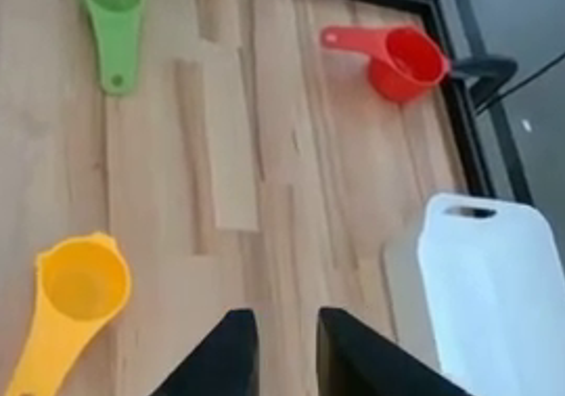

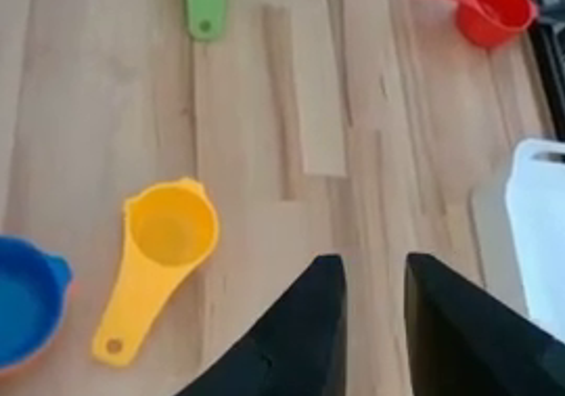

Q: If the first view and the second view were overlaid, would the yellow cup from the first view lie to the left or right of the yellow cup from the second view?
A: left
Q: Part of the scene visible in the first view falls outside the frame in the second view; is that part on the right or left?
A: right
